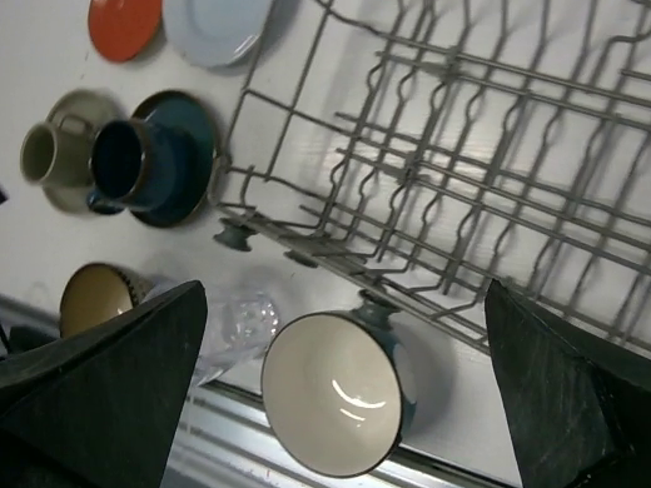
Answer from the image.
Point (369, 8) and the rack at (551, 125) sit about 0.18 meters from each other.
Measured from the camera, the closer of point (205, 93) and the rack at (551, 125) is the rack at (551, 125).
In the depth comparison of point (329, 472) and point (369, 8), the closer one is point (329, 472).
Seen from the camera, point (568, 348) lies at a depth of 0.09 meters.
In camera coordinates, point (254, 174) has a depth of 0.43 meters.
